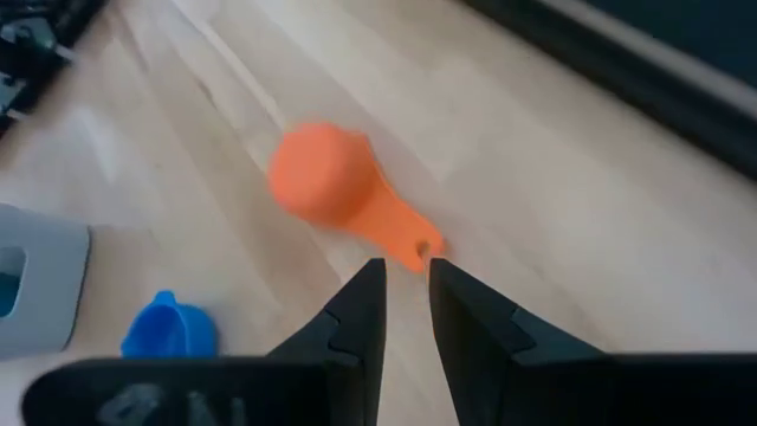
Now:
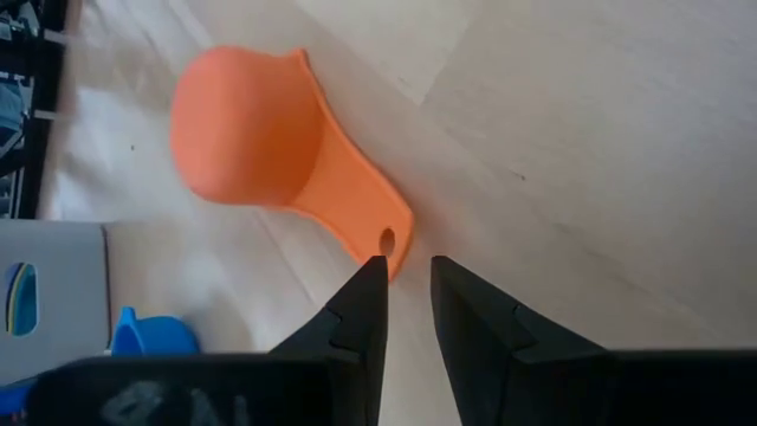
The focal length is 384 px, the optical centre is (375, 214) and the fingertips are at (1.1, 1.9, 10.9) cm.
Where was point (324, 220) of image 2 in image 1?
[374, 238]
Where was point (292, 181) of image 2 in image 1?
[348, 211]
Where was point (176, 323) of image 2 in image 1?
[200, 313]
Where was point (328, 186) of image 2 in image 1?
[379, 217]
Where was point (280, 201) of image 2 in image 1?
[337, 223]
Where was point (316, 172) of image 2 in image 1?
[367, 207]
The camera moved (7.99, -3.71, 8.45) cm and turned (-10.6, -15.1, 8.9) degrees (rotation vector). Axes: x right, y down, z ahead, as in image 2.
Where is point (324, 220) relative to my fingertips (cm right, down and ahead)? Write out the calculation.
In image 1: (374, 238)
Lens distortion: small
With the camera's turn undone = (374, 238) rotated by (10.6, 15.1, -8.9) degrees = (476, 158)
Shift in x = 476 − 324 = 152 px
Pixels from centre = 476 − 375 = 101 px
Depth = (focal length × move right − pixels from centre × move ahead) / shift = (384 × 7.99 − 101 × 8.45) / 152 = (3068.16 − 853.45) / 152 = 2214.71 / 152 = 14.6 cm
Right of the camera = (x − centre x) × depth / focal length = (324 − 375) × 14.6 / 384 = -1.9 cm
Down from the camera = (y − centre y) × depth / focal length = (220 − 214) × 14.6 / 384 = 0.2 cm
From the fingertips = (right, down, depth) − fingertips = (-1.9, 0.2, 14.6) − (1.1, 1.9, 10.9) = (-3.0, -1.7, 3.7) cm
Would the fingertips close on that exact spot? no
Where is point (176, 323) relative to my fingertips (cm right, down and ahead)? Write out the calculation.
In image 1: (200, 313)
Lens distortion: small
With the camera's turn undone = (200, 313) rotated by (10.6, 15.1, -8.9) degrees = (325, 251)
Shift in x = 325 − 176 = 149 px
Pixels from centre = 325 − 375 = -50 px
Depth = (focal length × move right − pixels from centre × move ahead) / shift = (384 × 7.99 − (-50) × 8.45) / 149 = (3068.16 − (-422.5)) / 149 = 3490.66 / 149 = 23.4 cm
Right of the camera = (x − centre x) × depth / focal length = (176 − 375) × 23.4 / 384 = -12.1 cm
Down from the camera = (y − centre y) × depth / focal length = (323 − 214) × 23.4 / 384 = 6.6 cm
From the fingertips = (right, down, depth) − fingertips = (-12.1, 6.6, 23.4) − (1.1, 1.9, 10.9) = (-13.2, 4.7, 12.5) cm
Would the fingertips close on that exact spot? no
